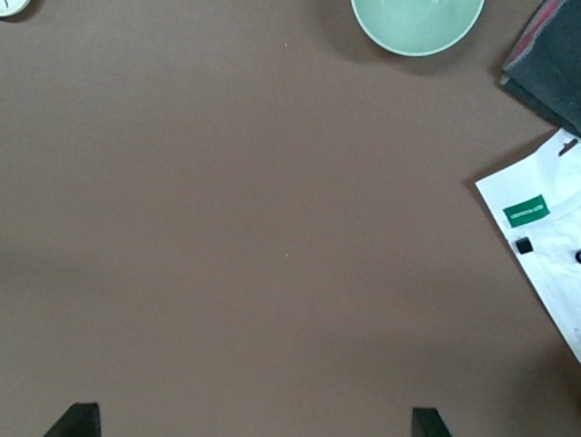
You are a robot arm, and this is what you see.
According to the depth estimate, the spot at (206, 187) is 0.554 meters from the camera.
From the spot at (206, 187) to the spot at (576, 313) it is 0.421 meters.
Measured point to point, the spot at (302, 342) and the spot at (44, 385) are 0.299 meters apart.
